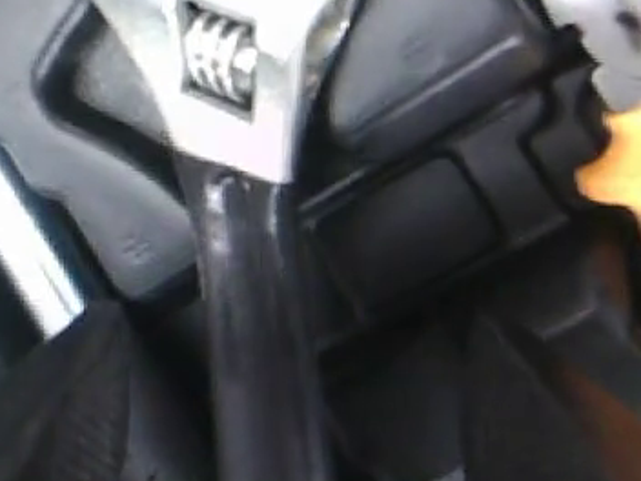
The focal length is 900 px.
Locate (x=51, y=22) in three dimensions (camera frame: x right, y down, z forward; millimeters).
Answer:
(-44, -35, 142)

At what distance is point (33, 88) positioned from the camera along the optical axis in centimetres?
14.6

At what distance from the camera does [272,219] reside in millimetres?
133

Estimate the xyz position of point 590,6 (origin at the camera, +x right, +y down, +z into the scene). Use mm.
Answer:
(38, -33, 125)

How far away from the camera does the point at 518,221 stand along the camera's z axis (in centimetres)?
14.7

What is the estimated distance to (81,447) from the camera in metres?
0.096

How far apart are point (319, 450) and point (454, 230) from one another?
1.64 inches

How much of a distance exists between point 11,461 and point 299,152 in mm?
68

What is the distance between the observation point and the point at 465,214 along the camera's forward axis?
149 millimetres

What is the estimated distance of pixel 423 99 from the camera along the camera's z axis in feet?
0.414

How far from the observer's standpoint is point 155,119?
148mm

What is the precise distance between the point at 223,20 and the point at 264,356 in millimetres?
49

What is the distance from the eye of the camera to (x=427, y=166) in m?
0.149

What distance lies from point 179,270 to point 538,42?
67mm

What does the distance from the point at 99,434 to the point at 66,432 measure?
0.014 meters

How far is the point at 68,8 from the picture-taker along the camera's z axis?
0.462 ft

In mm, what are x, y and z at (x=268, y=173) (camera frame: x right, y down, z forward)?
(-8, -10, 130)

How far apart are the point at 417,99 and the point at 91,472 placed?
0.065m
